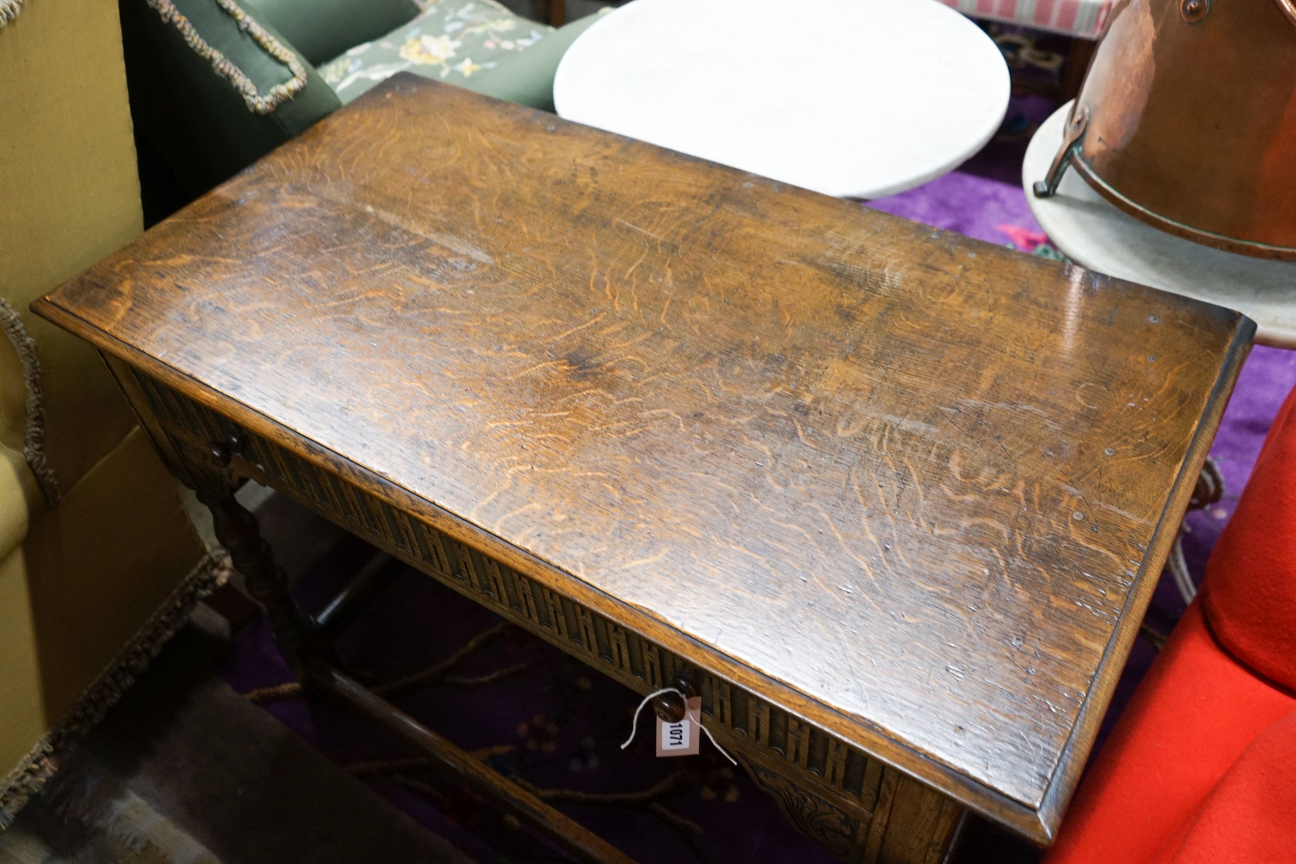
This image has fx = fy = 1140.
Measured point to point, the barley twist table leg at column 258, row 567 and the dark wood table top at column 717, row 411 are 596 mm apart.
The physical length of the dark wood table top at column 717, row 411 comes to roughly 856 mm.
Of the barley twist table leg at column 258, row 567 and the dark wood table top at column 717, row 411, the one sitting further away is the barley twist table leg.
